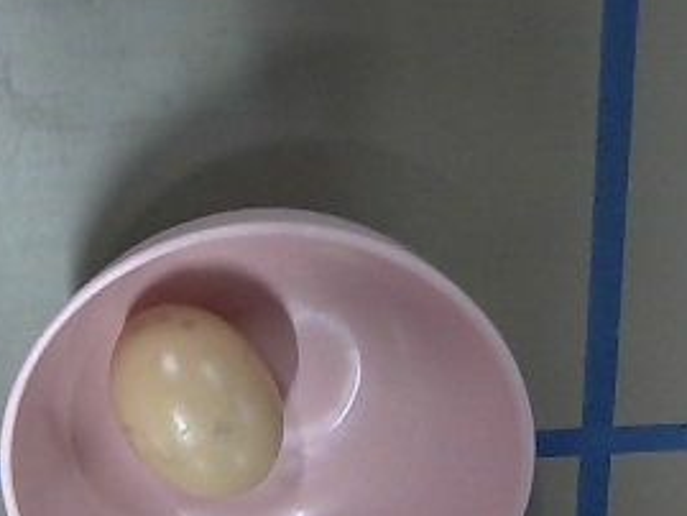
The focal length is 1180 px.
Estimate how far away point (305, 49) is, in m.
0.327
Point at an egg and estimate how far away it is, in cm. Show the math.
Location: (195, 397)
Opposite edges: (126, 330), (267, 471)
Apparent span = sqrt((267 - 126)**2 + (471 - 330)**2) = 199 px
True span ~ 5.5 cm
Distance from the camera = focal length * true span / apparent span = 1180 * 5.5 / 199 = 32.6 cm
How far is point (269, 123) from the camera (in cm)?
33.3
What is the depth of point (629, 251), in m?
0.350
